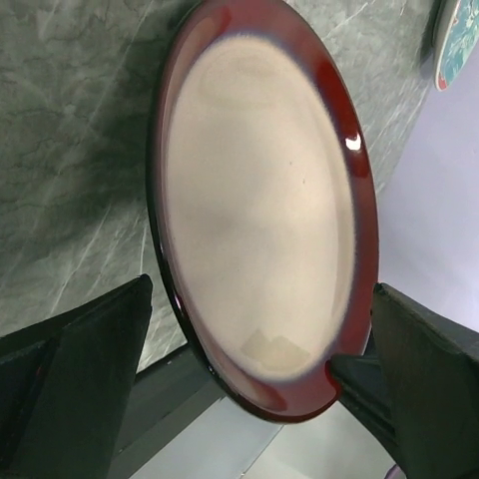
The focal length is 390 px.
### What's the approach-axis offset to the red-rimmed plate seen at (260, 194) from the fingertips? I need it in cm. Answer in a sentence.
Along the gripper's pointing direction, the red-rimmed plate seen at (260, 194) lies ahead of the fingertips by 6.5 cm.

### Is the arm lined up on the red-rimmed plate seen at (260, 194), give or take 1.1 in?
Yes

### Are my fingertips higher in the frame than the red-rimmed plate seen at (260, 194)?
No.

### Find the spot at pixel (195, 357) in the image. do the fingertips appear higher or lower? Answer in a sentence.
The fingertips are higher in the image.

